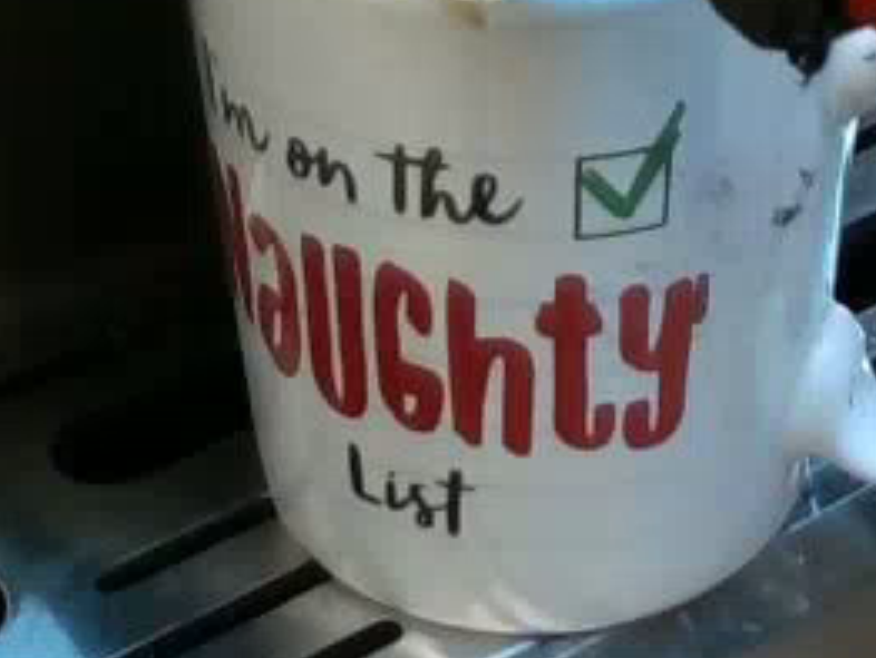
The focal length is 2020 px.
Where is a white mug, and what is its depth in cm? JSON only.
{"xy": [533, 205], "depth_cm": 21.9}
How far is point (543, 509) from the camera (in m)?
0.253
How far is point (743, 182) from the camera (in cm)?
22.5
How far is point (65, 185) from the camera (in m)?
0.313
